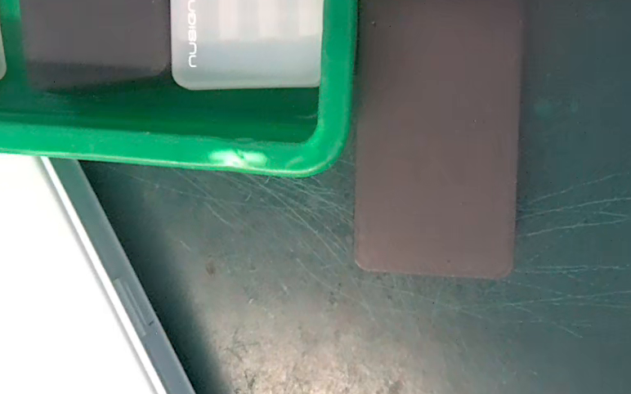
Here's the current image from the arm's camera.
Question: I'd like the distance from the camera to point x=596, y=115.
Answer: approximately 9.3 in

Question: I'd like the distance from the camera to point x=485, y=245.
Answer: approximately 8.9 in

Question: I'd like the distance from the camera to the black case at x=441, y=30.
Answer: approximately 8.6 in

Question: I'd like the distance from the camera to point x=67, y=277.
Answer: approximately 10.0 in

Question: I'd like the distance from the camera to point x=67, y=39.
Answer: approximately 9.5 in

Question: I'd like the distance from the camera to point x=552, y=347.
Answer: approximately 9.9 in

